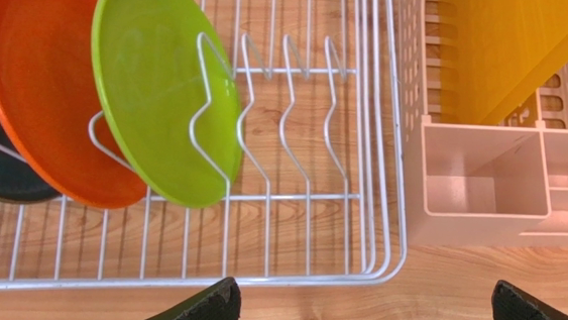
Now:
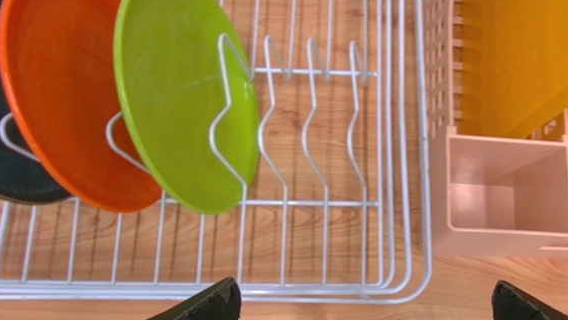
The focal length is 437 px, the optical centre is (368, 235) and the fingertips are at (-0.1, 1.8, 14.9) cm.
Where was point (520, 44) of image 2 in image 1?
[491, 36]
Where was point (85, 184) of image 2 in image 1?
[71, 182]
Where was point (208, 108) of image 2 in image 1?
[190, 107]
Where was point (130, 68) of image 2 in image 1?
[109, 64]
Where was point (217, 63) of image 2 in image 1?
[197, 61]
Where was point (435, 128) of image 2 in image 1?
[413, 120]
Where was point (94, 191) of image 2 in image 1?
[80, 188]
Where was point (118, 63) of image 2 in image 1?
[96, 60]
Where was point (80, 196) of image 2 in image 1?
[66, 193]
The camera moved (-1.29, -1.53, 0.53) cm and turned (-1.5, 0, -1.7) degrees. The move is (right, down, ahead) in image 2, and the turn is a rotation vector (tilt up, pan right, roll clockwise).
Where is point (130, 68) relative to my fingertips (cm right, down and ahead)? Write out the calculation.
In image 1: (109, 64)
Lens distortion: small
Corrected for the turn = (109, 64) rotated by (1.5, 0, 1.7) degrees = (112, 43)
Disparity in y = 43 - 68 = -25 px
Pixels from centre = 43 - 235 = -192 px
Depth = (focal length * move down - pixels from centre * move ahead) / disparity = (437 * (-1.53) - (-192) * 0.53) / (-25) = (-668.61 - (-101.76)) / (-25) = -566.85 / (-25) = 22.7 cm
Right of the camera ~ -12.5 cm
Down from the camera ~ -8.8 cm
From the fingertips = (right, down, depth) - fingertips = (-12.5, -8.8, 22.7) - (-0.1, 1.8, 14.9) = (-12.4, -10.6, 7.8) cm
Between the fingers? no
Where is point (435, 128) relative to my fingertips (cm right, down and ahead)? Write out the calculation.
In image 1: (413, 120)
Lens distortion: small
Corrected for the turn = (413, 120) rotated by (1.5, 0, 1.7) degrees = (417, 109)
Disparity in y = 109 - 128 = -19 px
Pixels from centre = 109 - 235 = -126 px
Depth = (focal length * move down - pixels from centre * move ahead) / disparity = (437 * (-1.53) - (-126) * 0.53) / (-19) = (-668.61 - (-66.78)) / (-19) = -601.83 / (-19) = 31.7 cm
Right of the camera = (x - centre x) * depth / focal length = (435 - 368) * 31.7 / 437 = 4.9 cm
Down from the camera = (y - centre y) * depth / focal length = (128 - 235) * 31.7 / 437 = -7.8 cm
From the fingertips = (right, down, depth) - fingertips = (4.9, -7.8, 31.7) - (-0.1, 1.8, 14.9) = (5.0, -9.6, 16.8) cm
Between the fingers? no
